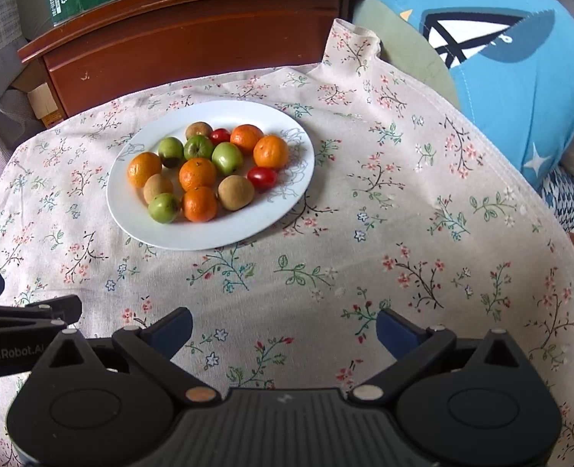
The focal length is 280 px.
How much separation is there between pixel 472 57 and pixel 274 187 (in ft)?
0.664

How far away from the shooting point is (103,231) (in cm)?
22.2

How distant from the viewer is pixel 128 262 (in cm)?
20.7

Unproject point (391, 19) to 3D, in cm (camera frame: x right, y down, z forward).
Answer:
(11.7, -24.1, 23.5)

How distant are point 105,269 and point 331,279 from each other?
18.5cm

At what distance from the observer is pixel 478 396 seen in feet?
0.152

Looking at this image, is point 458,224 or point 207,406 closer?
point 207,406

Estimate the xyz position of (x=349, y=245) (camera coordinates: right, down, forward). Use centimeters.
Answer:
(4.8, 0.9, 21.6)

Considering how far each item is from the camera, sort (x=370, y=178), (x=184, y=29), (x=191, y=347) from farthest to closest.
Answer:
(x=184, y=29) → (x=370, y=178) → (x=191, y=347)

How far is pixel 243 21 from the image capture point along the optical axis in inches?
11.63

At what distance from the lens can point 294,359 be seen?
16.9cm

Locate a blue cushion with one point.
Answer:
(517, 82)

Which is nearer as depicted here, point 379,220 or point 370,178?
point 379,220

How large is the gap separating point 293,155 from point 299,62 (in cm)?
20.7

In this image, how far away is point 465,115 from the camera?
181 millimetres

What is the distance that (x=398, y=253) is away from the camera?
0.695ft

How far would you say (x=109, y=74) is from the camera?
298 mm

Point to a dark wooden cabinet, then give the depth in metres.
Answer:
(189, 52), 0.315 metres

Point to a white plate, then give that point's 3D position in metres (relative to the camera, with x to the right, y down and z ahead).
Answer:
(246, 227), at (-0.031, -0.004, 0.214)

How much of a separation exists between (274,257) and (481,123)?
0.635 ft
